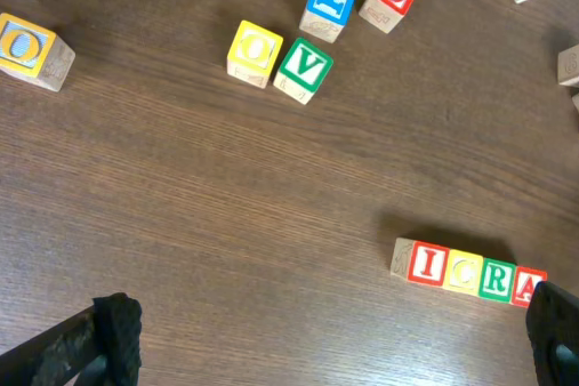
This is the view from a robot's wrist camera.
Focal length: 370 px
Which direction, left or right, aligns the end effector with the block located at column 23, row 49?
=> left
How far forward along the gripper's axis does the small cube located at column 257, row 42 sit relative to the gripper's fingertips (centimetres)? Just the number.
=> 19.5
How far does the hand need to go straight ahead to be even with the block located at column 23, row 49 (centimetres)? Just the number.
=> 15.7
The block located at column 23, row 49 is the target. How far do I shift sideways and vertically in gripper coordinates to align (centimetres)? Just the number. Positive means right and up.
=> -17.5, 4.7
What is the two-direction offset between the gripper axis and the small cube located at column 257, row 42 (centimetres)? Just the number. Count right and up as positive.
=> -4.3, 4.6
